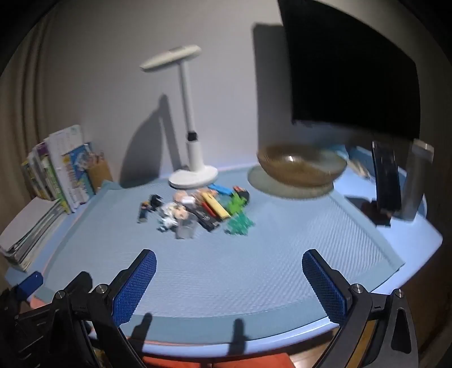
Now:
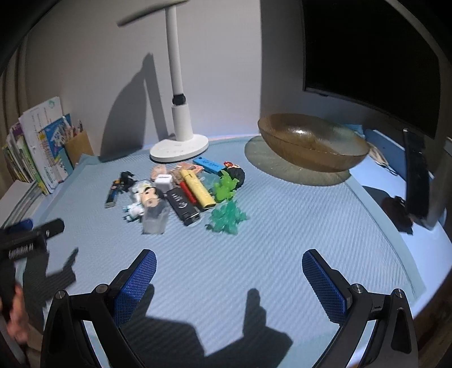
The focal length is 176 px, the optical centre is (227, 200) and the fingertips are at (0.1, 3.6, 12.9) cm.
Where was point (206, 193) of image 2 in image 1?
[222, 209]
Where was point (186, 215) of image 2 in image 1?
[209, 224]
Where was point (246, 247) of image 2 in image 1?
[255, 242]
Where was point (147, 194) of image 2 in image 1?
[179, 210]
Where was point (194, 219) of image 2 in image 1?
[215, 226]
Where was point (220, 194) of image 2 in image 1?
[232, 209]
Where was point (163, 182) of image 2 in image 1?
[188, 202]
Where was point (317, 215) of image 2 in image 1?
[308, 220]
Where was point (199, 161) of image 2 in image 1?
[213, 187]
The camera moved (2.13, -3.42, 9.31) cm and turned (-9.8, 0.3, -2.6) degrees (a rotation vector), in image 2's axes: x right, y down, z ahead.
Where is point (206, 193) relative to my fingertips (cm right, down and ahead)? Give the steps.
Match in image 1: (222, 209)
Lens distortion: too large to triangulate
Depth: about 26.4 cm
Right of the camera = (x - centre x) * depth / focal length = (206 - 227) * 26.4 / 176 = -3.1 cm
Down from the camera = (y - centre y) * depth / focal length = (193 - 200) * 26.4 / 176 = -1.0 cm
Offset = (right, down, depth) - fingertips = (-3.1, -1.0, 26.4) - (0.1, 3.6, 12.9) = (-3.2, -4.6, 13.5) cm
Would the fingertips close on that exact spot? no
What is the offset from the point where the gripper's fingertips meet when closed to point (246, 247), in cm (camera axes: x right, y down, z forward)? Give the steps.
Match in image 1: (255, 242)
Lens distortion: small
Without the rotation = (255, 242) rotated by (9.8, -0.3, 2.6) degrees = (252, 212)
Shift in y = 212 - 247 = -35 px
Pixels from centre = 212 - 200 = 12 px
Depth = (focal length * move down - pixels from centre * move ahead) / shift = (176 * (-3.42) - 12 * 9.31) / (-35) = (-601.92 - 111.72) / (-35) = -713.64 / (-35) = 20.4 cm
Right of the camera: about 2.3 cm
Down from the camera: about 5.6 cm
Offset = (right, down, depth) - fingertips = (2.3, 5.6, 20.4) - (0.1, 3.6, 12.9) = (2.2, 2.0, 7.5) cm
Would the fingertips close on that exact spot? no
